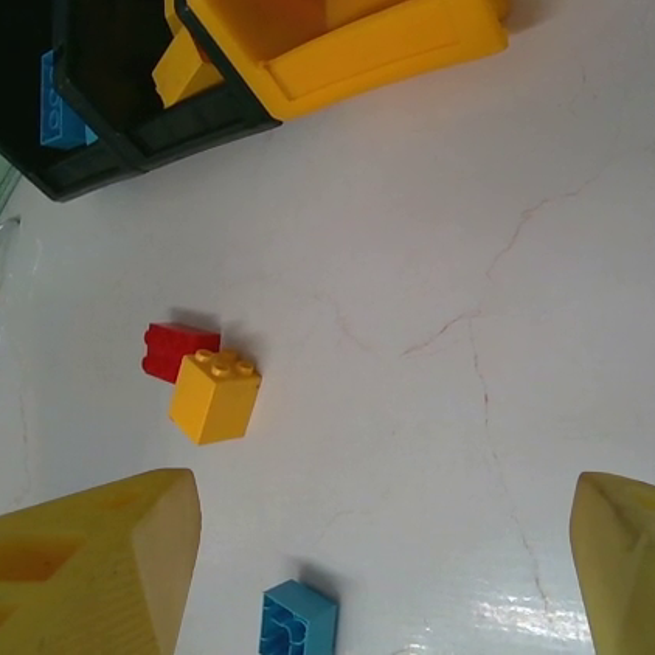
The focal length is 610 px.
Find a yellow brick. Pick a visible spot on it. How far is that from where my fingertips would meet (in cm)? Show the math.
Where the fingertips would meet: at (386, 500), depth ≈ 9.4 cm
Yellow brick: at (216, 390), depth ≈ 31.4 cm
Forward = object depth - fingertip depth = 31.4 - 9.4 = 22.0 cm
Right of the fingertips ≈ -8.4 cm
Down from the fingertips ≈ 2.2 cm
Distance = sqrt(forward^2 + right^2 + down^2) = sqrt(22.0^2 + (-8.4)^2 + 2.2^2) = 23.7 cm
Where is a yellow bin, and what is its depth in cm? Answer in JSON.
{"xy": [264, 10], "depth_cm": 27.9}
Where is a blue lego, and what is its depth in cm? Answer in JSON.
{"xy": [298, 615], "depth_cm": 28.2}
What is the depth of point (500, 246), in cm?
24.9
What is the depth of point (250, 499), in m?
0.34
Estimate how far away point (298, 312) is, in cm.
32.1
